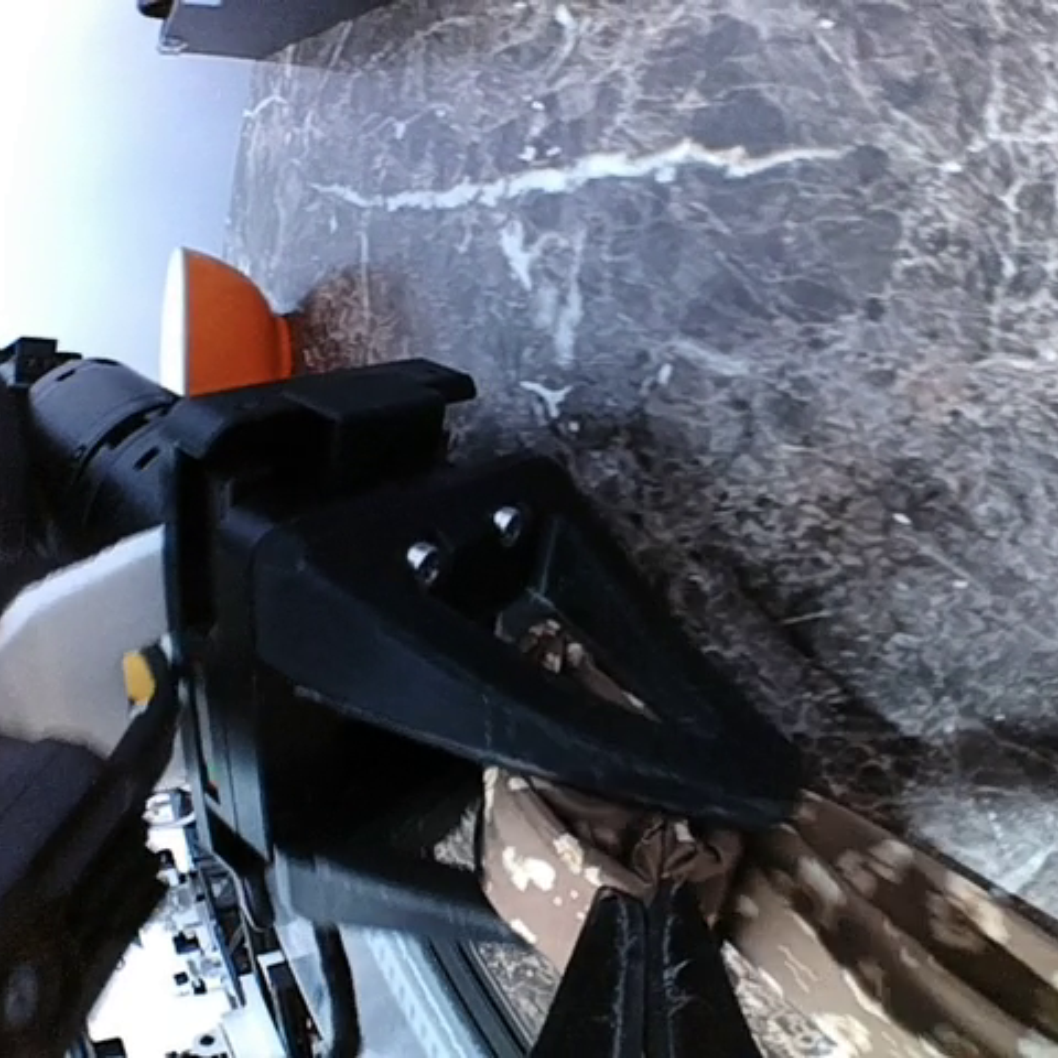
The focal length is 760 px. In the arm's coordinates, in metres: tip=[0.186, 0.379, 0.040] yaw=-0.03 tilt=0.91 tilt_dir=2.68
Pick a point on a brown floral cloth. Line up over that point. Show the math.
Brown floral cloth: pixel (898, 953)
Where the gripper would land: (741, 864)
Offset right in the picture ≈ 0.027 m
Offset up in the picture ≈ -0.006 m
Picture right, in the arm's axes = (cos(yaw), sin(yaw)) = (cos(-0.03), sin(-0.03)) = (1.000, -0.030)
Picture up, in the arm's axes = (-sin(yaw), cos(yaw)) = (0.030, 1.000)
Move = offset right × picture right + offset up × picture up = 0.027 × (1.000, -0.030) + (-0.006) × (0.030, 1.000) = (0.027, -0.007) m
New position = tip + move = (0.186, 0.379) + (0.027, -0.007) = (0.213, 0.372) m
Distance to move = √(0.027² + (-0.007)²) = 0.028 m
Lined up before moving (within 0.02 m)? 0.028 ≥ 0.02, so no
